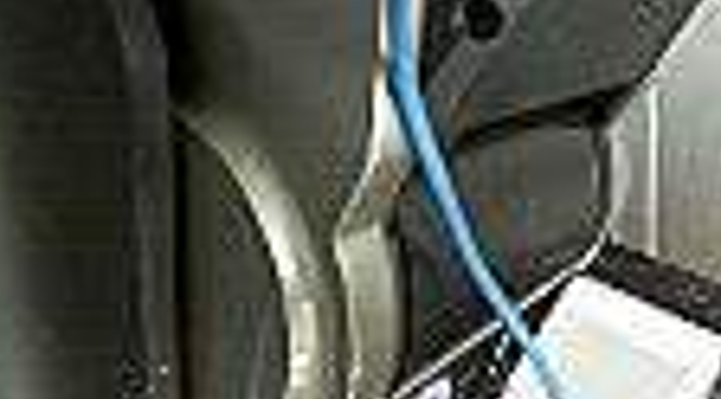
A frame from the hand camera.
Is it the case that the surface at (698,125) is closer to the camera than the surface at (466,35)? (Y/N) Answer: N
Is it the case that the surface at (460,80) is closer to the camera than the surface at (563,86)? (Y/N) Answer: Y
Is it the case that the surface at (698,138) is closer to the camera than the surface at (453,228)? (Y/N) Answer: N
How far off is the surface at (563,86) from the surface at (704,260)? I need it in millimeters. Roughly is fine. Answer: 1689
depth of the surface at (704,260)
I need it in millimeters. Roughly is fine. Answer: 1590
